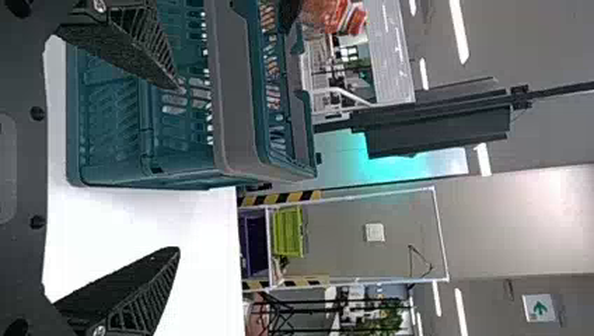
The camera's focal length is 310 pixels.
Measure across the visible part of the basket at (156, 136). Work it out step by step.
Actual size ≈ 38.5 cm
Opposite edges: (67, 94), (306, 94)
Apparent size = 306 - 67 = 239 px
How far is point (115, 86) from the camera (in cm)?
36.5
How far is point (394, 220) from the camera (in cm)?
218.9
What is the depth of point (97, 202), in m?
0.381
